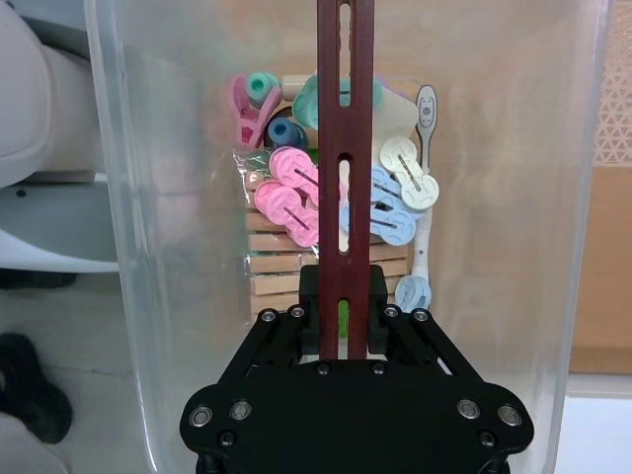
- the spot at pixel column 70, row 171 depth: 364 mm
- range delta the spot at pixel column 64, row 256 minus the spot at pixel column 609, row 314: -59 mm
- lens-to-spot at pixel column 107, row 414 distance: 1004 mm
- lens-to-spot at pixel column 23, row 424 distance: 936 mm
